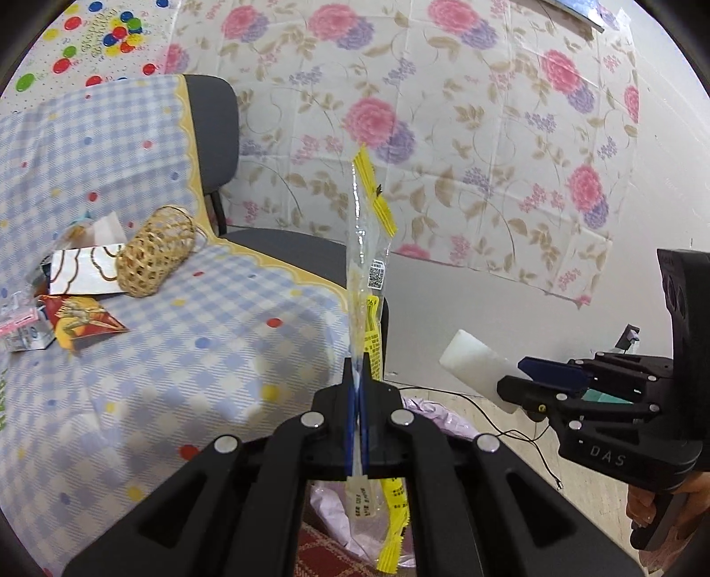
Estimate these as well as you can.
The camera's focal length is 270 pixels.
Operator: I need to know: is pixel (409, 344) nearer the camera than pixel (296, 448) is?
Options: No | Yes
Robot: No
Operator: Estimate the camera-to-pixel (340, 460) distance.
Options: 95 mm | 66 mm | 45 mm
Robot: 66 mm
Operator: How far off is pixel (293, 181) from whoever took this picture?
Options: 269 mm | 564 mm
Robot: 564 mm
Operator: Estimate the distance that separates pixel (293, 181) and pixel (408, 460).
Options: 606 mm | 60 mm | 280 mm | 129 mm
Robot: 606 mm
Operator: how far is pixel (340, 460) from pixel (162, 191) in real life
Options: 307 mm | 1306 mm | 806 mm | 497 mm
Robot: 497 mm
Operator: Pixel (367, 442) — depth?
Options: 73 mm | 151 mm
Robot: 73 mm
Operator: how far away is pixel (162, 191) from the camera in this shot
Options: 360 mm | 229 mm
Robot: 360 mm
